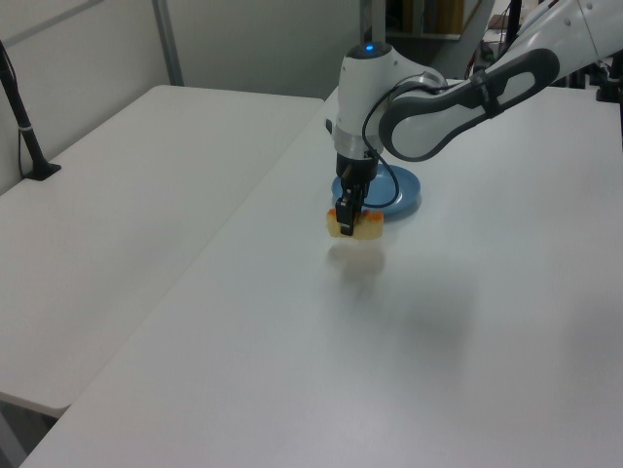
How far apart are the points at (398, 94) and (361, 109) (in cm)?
7.0
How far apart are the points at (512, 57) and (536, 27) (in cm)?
5.2
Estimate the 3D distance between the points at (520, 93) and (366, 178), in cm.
30.7
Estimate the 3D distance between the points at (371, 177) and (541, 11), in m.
0.372
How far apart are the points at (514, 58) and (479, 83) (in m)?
0.056
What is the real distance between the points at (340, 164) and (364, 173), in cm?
4.5
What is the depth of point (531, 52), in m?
0.794
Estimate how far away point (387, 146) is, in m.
0.892
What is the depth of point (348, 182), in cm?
103.9
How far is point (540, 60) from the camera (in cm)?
79.2
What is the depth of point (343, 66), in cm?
92.5
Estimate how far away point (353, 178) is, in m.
1.032
